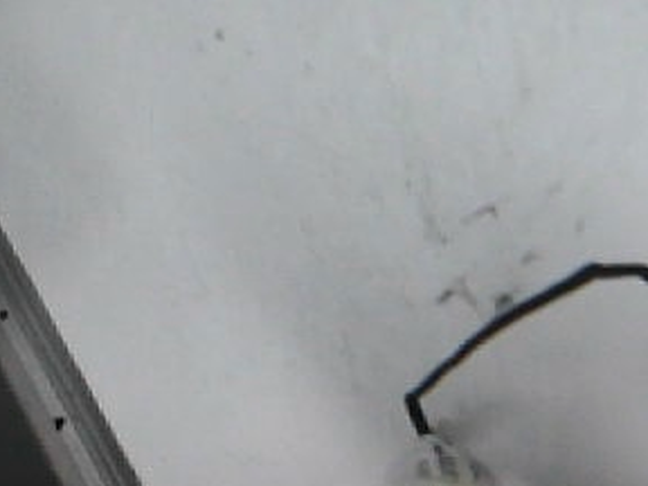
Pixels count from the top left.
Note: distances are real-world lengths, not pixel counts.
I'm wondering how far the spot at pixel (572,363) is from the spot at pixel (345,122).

approximately 6.5 centimeters

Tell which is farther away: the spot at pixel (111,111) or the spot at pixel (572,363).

the spot at pixel (111,111)

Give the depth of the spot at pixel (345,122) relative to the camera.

approximately 21.2 centimeters

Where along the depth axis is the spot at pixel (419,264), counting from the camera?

approximately 19.9 centimeters

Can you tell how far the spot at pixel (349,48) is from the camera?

approximately 21.1 centimeters

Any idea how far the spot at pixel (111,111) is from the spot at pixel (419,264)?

approximately 9.1 centimeters

